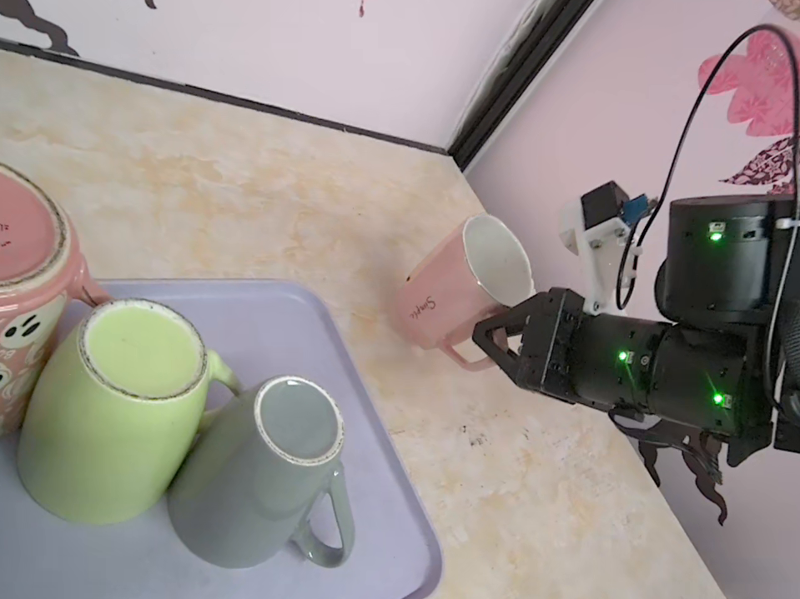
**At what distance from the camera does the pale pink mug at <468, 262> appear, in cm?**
I'd say 46.1 cm.

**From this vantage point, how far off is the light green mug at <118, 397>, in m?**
Roughly 0.246 m.

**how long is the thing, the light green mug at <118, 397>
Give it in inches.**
Roughly 4.7 in at its longest.

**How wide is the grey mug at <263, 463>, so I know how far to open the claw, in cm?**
I'd estimate 9.3 cm.

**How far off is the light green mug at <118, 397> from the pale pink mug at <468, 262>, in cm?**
~29.4 cm

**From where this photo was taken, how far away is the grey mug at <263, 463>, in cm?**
About 28.1 cm from the camera.

